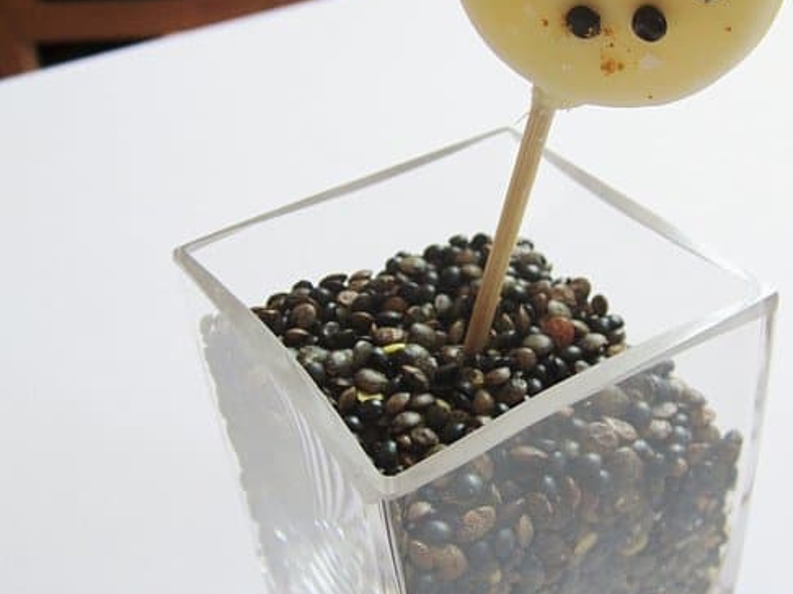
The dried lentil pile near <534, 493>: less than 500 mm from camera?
yes
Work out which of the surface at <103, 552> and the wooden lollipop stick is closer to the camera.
the wooden lollipop stick
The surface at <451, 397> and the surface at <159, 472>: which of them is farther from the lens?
the surface at <159, 472>
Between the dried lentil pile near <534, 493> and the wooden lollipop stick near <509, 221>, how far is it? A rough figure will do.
around 38 mm
